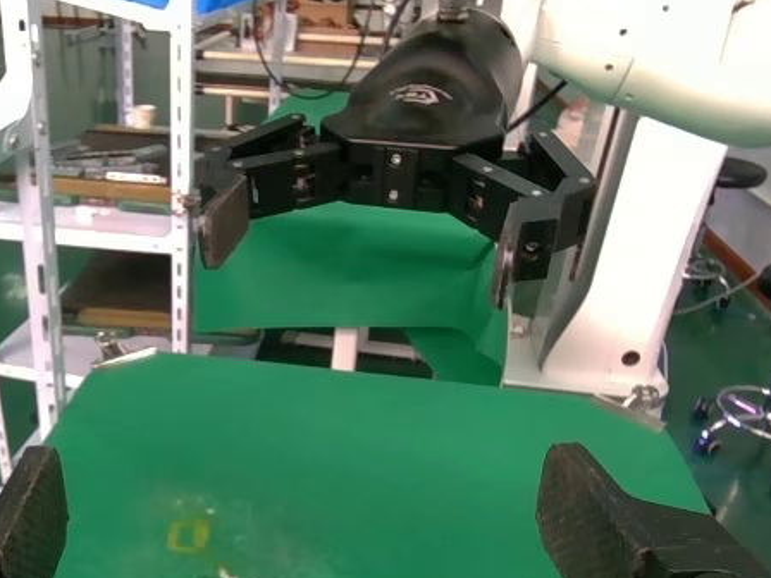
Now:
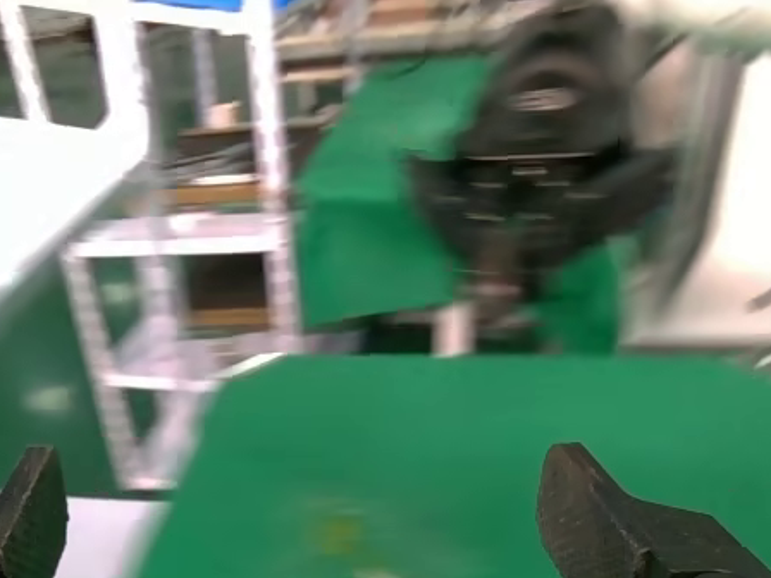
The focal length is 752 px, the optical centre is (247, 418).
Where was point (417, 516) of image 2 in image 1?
[282, 520]
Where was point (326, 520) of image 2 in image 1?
[188, 517]
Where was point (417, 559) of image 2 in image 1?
[276, 563]
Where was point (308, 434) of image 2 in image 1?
[182, 430]
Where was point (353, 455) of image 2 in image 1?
[225, 454]
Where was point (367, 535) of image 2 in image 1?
[228, 535]
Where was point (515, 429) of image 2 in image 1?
[388, 442]
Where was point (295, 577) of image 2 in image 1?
[148, 572]
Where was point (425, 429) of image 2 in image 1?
[301, 435]
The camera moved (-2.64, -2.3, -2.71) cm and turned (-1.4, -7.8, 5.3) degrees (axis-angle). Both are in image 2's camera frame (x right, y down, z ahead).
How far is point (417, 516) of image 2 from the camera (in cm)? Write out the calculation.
Match in image 1: (282, 520)
Lens distortion: small
With the camera's turn undone = (282, 520) rotated by (1.4, 7.8, -5.3) degrees = (394, 494)
Disparity in x = 394 - 417 = -23 px
Pixels from centre = 394 - 247 = 147 px
Depth = (focal length · move right - pixels from centre · move ahead) / disparity = (752 · (-2.64) - 147 · (-2.71)) / (-23) = (-1985.28 - (-398.37)) / (-23) = -1586.91 / (-23) = 69.0 cm
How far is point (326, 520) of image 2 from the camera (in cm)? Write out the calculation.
Match in image 1: (188, 517)
Lens distortion: small
With the camera's turn undone = (188, 517) rotated by (1.4, 7.8, -5.3) degrees = (299, 499)
Disparity in x = 299 - 326 = -27 px
Pixels from centre = 299 - 247 = 52 px
Depth = (focal length · move right - pixels from centre · move ahead) / disparity = (752 · (-2.64) - 52 · (-2.71)) / (-27) = (-1985.28 - (-140.92)) / (-27) = -1844.36 / (-27) = 68.3 cm
